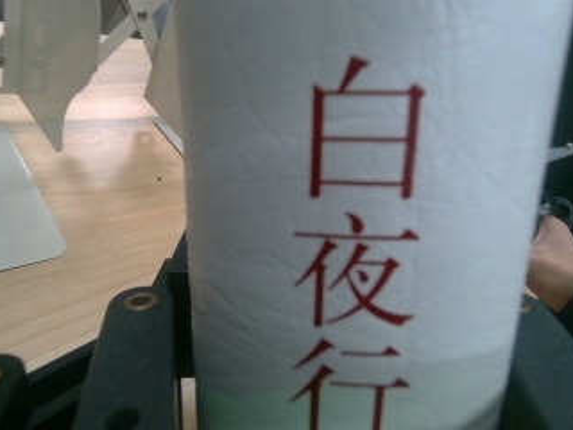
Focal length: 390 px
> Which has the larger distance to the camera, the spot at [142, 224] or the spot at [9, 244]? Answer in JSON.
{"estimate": "spot at [142, 224]"}
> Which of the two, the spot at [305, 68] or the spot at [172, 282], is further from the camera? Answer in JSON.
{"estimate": "spot at [172, 282]"}
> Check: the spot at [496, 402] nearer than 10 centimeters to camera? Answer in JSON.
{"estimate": true}
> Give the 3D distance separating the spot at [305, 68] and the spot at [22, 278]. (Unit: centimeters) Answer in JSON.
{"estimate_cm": 23.5}
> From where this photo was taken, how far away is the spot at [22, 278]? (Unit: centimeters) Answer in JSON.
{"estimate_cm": 21.5}
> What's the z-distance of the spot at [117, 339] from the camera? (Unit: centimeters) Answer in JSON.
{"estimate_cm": 6.8}
